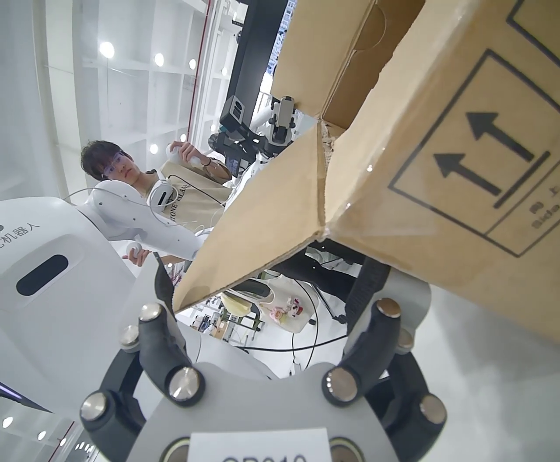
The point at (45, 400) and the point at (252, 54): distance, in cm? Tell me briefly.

Looks like 97.0 cm.

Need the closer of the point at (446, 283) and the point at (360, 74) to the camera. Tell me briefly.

Pretty sure it's the point at (446, 283).

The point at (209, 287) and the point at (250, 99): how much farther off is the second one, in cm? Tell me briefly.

Approximately 74.1 cm.

